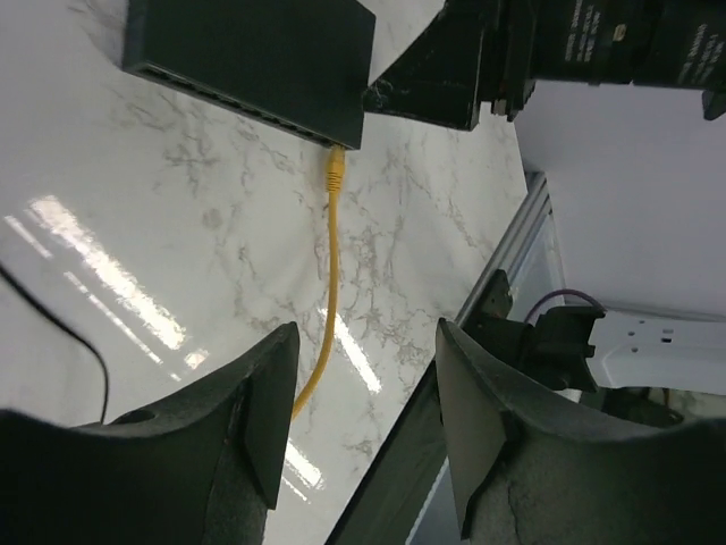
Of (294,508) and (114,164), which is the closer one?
(114,164)

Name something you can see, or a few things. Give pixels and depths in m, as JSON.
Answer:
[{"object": "yellow plug", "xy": [335, 168], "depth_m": 0.325}]

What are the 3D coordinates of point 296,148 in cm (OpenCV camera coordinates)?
(-5.2, -8.9, 31.4)

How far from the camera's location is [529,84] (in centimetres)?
26.0

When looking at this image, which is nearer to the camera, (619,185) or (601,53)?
(601,53)

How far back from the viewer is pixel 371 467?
1.414 ft

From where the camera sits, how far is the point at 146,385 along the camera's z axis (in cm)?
24.9

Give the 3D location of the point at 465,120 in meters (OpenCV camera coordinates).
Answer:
(0.056, -0.090, 0.260)

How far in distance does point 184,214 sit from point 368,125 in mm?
180

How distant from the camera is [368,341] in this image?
0.401 metres

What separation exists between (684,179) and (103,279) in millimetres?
694

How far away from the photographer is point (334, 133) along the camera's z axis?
1.005 ft

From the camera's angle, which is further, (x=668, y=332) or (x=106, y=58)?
(x=668, y=332)

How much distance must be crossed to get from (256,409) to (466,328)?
467 mm

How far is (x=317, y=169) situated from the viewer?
1.088 feet

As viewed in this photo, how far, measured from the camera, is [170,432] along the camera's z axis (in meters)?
0.060

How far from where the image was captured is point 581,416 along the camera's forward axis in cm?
7.2

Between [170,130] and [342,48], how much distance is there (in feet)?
0.432
